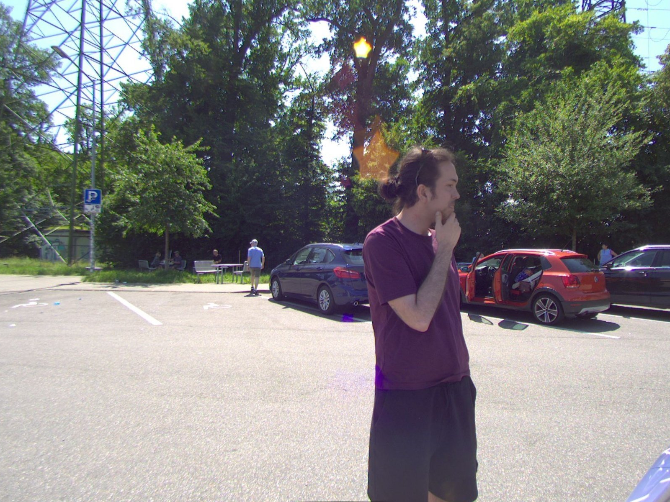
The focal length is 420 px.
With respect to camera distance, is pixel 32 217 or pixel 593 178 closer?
pixel 593 178

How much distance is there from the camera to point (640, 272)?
30.5 feet

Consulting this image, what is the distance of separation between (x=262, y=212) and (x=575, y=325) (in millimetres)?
21459

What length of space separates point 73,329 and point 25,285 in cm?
997

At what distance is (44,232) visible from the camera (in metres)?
39.4

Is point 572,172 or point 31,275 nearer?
point 572,172

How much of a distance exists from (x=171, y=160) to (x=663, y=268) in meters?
17.2

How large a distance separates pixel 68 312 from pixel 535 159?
54.0ft

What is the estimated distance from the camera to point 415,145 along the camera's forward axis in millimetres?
1559

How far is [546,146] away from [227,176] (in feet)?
61.4

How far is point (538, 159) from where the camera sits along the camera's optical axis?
54.3 ft

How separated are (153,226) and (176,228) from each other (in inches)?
37.0

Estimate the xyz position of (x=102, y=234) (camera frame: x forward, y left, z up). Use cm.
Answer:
(3127, 1727, 120)

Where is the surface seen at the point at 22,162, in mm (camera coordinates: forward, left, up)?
(45912, 33974, 9320)

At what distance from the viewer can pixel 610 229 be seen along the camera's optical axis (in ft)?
55.8

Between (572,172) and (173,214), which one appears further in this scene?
(173,214)

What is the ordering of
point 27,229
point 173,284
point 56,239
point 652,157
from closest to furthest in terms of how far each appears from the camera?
point 173,284
point 652,157
point 56,239
point 27,229

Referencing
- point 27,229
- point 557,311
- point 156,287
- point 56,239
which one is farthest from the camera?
point 27,229

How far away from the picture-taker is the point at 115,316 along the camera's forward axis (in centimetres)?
879

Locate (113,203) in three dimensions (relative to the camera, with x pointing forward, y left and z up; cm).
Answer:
(2995, 1576, 331)

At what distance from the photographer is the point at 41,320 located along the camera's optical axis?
8368 millimetres

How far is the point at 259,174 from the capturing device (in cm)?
2703

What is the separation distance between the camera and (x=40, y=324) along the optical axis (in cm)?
793
